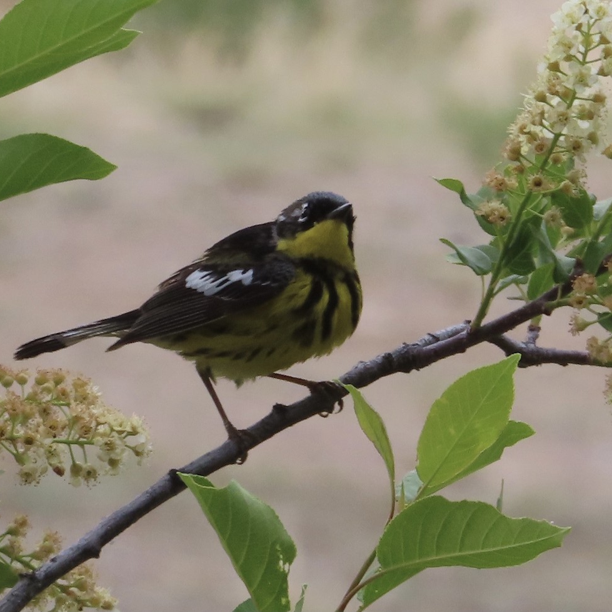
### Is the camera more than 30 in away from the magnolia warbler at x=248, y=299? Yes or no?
No

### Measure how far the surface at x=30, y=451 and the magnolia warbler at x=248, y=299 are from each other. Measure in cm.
Approx. 15.6 cm

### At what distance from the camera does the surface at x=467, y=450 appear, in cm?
Approx. 26.3 cm

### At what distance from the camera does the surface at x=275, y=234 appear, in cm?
Approx. 45.2 cm

